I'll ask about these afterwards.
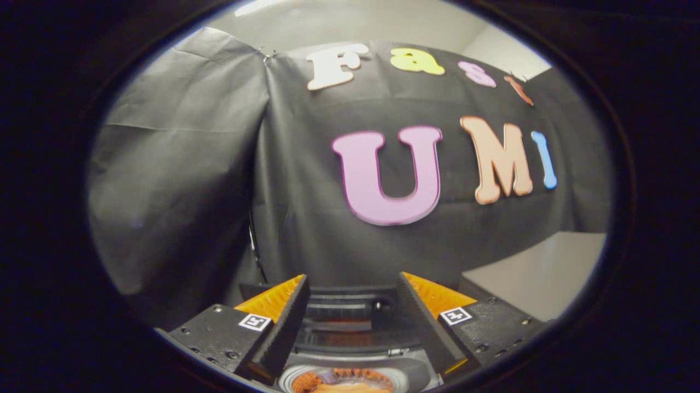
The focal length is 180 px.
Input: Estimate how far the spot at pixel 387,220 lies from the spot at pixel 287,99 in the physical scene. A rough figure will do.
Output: 53 cm.
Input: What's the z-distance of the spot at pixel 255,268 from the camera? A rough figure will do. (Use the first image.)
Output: 38 cm.
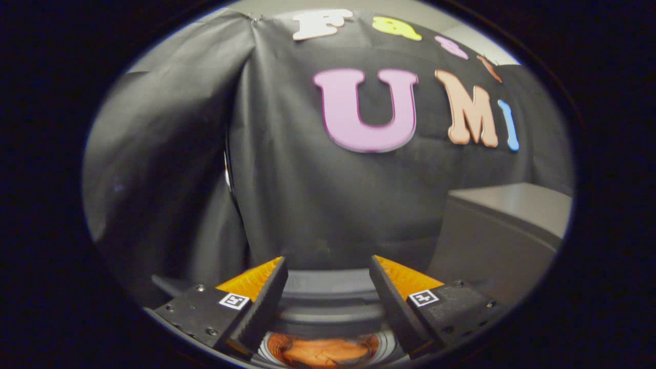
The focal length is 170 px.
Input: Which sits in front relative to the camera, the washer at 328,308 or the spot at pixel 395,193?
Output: The washer at 328,308.
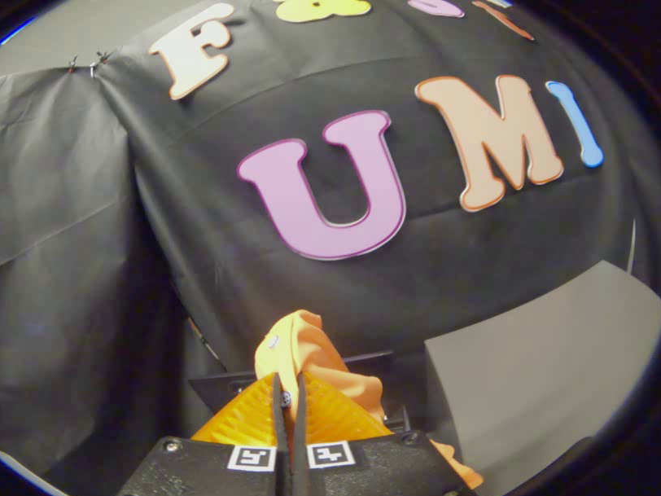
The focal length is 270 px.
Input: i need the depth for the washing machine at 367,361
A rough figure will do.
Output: 35 cm.
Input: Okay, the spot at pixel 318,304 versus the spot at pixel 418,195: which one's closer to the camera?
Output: The spot at pixel 418,195.
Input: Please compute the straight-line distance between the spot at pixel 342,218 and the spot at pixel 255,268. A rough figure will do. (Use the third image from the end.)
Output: 28 cm.
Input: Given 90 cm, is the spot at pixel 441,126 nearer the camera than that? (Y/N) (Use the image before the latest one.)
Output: Y.
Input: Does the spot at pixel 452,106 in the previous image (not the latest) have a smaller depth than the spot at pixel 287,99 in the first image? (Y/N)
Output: Y.
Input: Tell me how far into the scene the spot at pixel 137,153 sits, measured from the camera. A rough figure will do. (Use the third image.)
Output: 44 cm.
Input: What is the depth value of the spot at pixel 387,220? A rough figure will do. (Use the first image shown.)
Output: 42 cm.
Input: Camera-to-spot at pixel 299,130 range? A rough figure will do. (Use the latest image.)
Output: 42 cm.
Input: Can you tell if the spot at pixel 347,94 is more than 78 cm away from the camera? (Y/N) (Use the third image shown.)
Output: N.
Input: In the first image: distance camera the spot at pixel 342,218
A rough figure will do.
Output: 44 cm.
